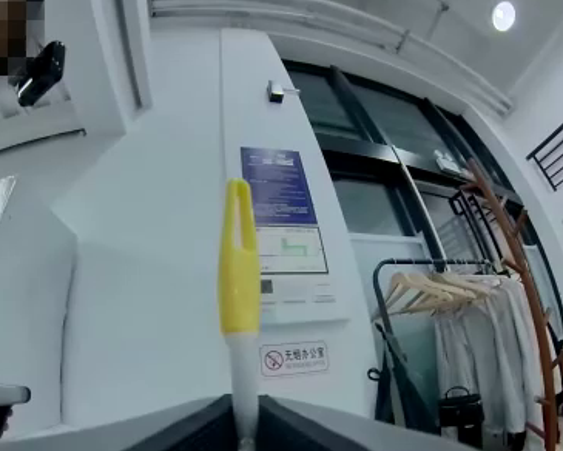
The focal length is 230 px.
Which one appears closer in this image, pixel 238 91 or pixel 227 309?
pixel 227 309

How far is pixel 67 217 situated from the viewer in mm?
771

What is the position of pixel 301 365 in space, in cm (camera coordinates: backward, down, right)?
(-70.4, 47.1, 8.2)

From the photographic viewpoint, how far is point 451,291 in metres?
0.85

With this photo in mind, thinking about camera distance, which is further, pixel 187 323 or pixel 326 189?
pixel 326 189

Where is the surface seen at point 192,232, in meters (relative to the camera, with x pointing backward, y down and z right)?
(-0.880, 0.019, -0.351)

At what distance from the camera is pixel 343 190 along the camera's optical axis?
1.86 m

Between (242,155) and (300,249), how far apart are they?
556 millimetres

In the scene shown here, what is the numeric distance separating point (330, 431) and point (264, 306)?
718 mm

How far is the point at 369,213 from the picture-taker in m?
1.79

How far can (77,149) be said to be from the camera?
1.00m

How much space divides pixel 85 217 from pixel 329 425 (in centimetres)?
112.1

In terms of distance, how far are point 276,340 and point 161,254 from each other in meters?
0.54

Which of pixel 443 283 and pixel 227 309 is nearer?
pixel 227 309

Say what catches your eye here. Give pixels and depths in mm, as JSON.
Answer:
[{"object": "brush", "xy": [238, 280], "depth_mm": 97}]

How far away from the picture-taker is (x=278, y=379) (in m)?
0.66

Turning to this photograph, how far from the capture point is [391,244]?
1581 mm

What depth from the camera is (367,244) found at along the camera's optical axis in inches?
59.89
